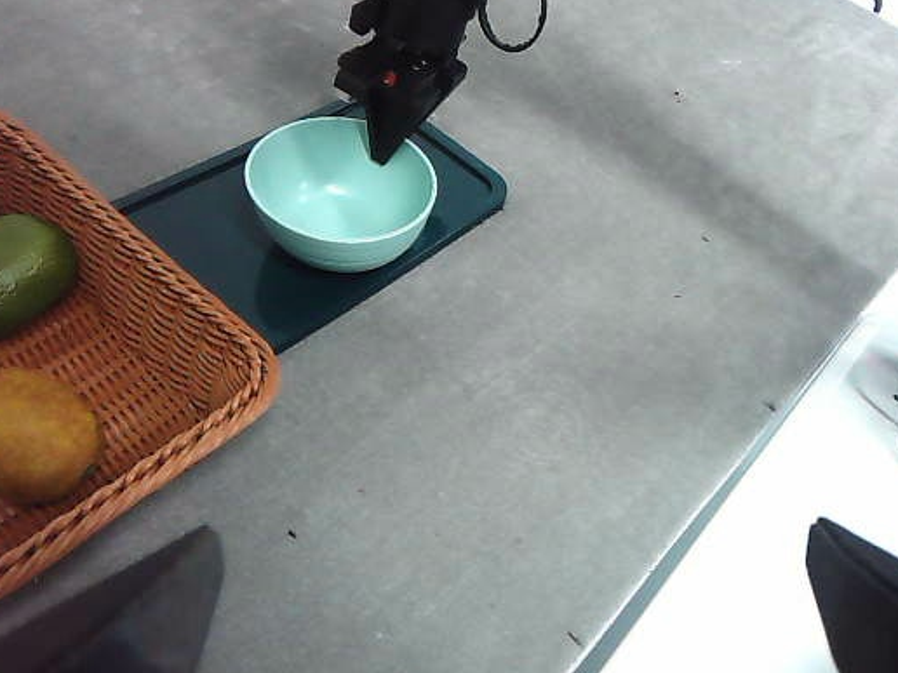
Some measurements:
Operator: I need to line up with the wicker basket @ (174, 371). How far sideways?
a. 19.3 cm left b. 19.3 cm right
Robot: a. 19.3 cm left
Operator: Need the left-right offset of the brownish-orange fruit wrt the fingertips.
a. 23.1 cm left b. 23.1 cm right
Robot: a. 23.1 cm left
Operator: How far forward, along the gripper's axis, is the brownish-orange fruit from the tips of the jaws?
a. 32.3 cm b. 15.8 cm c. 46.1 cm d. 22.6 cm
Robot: d. 22.6 cm
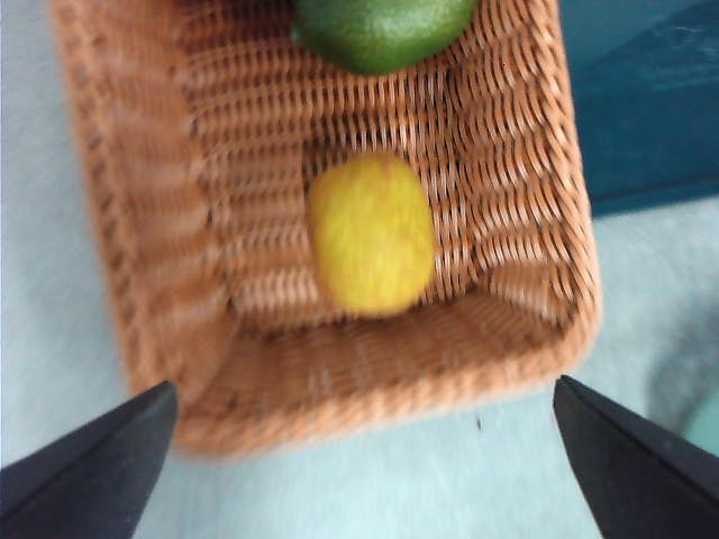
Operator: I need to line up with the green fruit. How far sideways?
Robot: 0.6 cm right.
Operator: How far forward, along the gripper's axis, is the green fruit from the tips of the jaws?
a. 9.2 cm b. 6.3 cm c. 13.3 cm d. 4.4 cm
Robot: c. 13.3 cm
